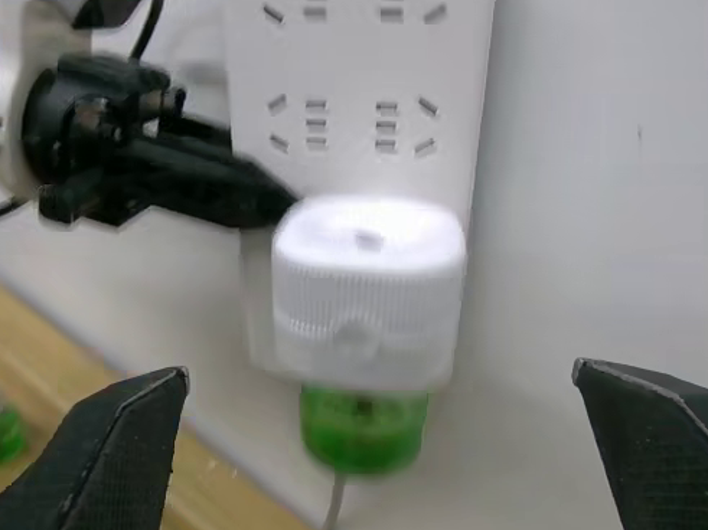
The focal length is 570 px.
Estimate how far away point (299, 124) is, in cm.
19.2
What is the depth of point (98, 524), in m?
0.07
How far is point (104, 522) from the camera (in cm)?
6.8
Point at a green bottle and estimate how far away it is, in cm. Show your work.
Location: (358, 432)
Edges: (301, 428), (422, 436)
Span in pixels = √((422 − 301)² + (436 − 428)²) = 121 px
Actual span ≈ 5.1 cm
Depth = focal length × actual span ÷ span in pixels = 570 × 5.1 ÷ 121 = 24.0 cm
